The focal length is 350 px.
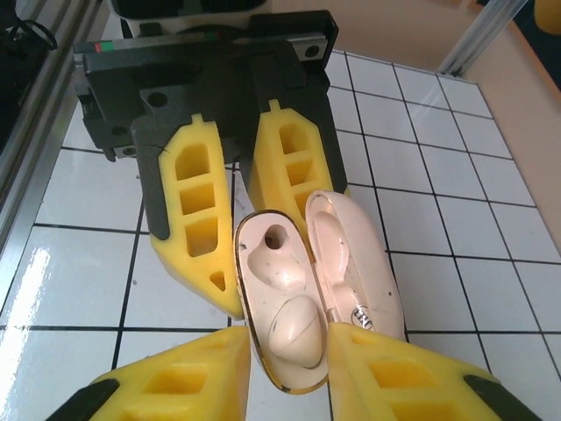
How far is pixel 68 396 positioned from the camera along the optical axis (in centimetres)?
28.2

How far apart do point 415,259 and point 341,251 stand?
14.94 inches

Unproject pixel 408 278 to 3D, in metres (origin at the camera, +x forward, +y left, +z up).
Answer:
(0.429, -0.159, -0.080)

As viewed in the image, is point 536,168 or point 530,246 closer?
point 530,246

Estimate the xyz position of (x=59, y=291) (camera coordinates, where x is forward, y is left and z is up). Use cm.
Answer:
(31.8, 20.5, -7.2)

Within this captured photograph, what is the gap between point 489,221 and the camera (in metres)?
0.52

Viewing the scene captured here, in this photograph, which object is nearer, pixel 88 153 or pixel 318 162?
pixel 318 162

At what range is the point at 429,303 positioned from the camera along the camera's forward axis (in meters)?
0.42

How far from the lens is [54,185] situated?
368 millimetres

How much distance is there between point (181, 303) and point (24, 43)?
37.1 cm

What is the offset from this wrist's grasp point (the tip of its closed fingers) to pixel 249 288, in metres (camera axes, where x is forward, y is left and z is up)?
(0.006, 0.011, 0.013)

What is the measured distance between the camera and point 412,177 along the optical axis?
1.714ft

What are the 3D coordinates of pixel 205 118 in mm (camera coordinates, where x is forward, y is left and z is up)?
(110, 24, 30)

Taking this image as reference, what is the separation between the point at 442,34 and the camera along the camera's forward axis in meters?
0.71

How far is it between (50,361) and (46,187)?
0.589 ft

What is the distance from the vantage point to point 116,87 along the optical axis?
11.1cm

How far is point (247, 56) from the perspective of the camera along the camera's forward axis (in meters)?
0.12

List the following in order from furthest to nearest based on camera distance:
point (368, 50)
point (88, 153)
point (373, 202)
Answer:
point (368, 50)
point (373, 202)
point (88, 153)

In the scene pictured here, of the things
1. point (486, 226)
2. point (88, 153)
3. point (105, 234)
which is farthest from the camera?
point (486, 226)

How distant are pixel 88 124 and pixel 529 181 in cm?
67.4

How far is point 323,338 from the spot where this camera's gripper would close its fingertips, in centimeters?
1.1

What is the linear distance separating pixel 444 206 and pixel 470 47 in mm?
424

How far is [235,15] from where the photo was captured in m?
0.12

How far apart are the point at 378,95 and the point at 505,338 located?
0.42 meters

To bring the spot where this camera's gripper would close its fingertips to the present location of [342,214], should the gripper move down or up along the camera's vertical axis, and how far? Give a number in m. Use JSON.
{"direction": "up", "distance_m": 0.034}

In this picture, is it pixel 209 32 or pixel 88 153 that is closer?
pixel 209 32

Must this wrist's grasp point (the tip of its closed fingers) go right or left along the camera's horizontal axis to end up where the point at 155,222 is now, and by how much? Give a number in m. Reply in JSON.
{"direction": "left", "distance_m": 0.040}
